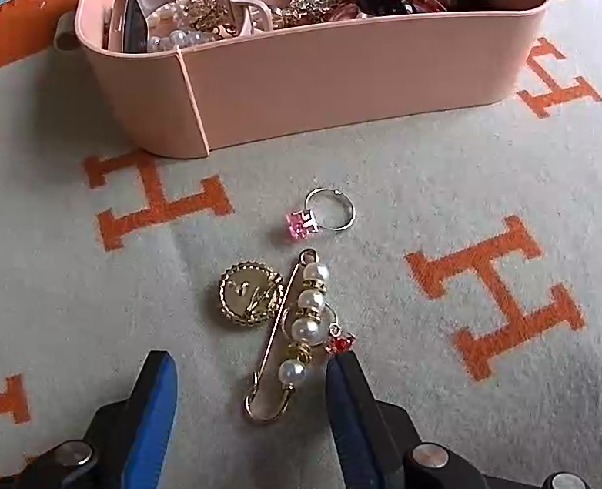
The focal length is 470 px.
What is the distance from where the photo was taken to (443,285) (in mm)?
140

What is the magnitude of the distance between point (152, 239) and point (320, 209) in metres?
0.056

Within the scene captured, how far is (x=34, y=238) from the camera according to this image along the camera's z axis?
5.91 inches

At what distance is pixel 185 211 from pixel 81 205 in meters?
0.040

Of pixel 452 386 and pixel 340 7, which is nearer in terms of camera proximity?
pixel 452 386

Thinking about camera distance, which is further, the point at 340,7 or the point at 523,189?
the point at 340,7

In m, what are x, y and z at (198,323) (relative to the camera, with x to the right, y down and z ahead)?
(-0.030, 0.023, 0.136)

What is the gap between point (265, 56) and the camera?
13.2 cm

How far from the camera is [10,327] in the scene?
0.443ft

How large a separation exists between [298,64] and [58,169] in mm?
99

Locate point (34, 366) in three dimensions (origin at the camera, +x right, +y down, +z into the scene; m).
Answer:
(-0.083, 0.039, 0.129)

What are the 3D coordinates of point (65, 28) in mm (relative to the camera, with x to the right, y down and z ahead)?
(-94, -89, 161)

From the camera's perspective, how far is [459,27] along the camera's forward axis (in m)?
0.135

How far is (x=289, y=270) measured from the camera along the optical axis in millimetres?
143

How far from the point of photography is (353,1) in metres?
0.174

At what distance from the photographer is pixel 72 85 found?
7.30 inches

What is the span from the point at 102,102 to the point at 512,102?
0.557ft

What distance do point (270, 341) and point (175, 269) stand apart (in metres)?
0.039

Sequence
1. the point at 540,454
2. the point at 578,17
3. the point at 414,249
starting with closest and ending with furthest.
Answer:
1. the point at 540,454
2. the point at 414,249
3. the point at 578,17

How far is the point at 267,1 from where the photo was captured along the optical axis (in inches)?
7.92

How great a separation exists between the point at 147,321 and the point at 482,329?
0.101 m

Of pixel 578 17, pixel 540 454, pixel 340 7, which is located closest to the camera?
pixel 540 454
